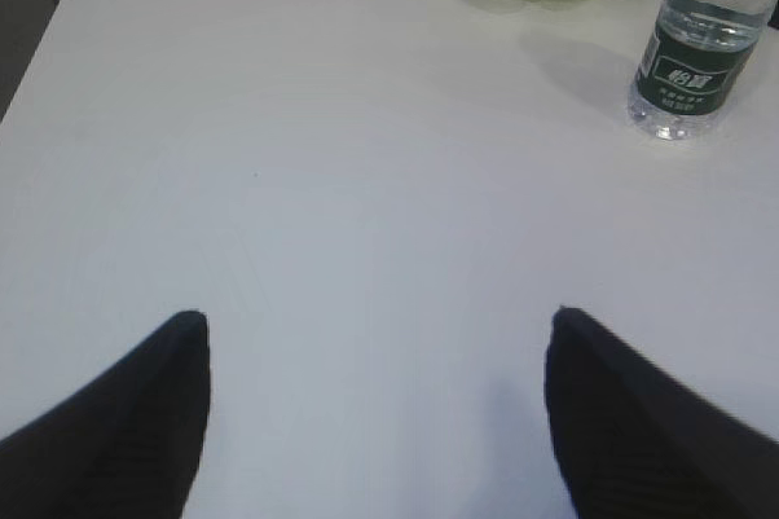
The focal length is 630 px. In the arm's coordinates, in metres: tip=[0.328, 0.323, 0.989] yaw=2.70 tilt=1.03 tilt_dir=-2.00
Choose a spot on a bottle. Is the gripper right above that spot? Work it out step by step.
Bottle: pixel (717, 7)
Where the gripper would land: below the image
Offset right in the image: about 0.194 m
Offset up in the image: about 0.258 m
Image right, in the arm's axes = (cos(yaw), sin(yaw)) = (cos(2.70), sin(2.70)) = (-0.904, 0.427)
Image up, in the arm's axes = (-sin(yaw), cos(yaw)) = (-0.427, -0.904)
Move = offset right * image right + offset up * image up = 0.194 * (-0.904, 0.427) + 0.258 * (-0.427, -0.904) = (-0.286, -0.150) m
Goal = tip + move = (0.328, 0.323) + (-0.286, -0.150) = (0.042, 0.173) m
Length of the move = sqrt((-0.286)^2 + (-0.150)^2) = 0.323 m
Lined up (within 0.02 m)? 0.323 >= 0.02, so no
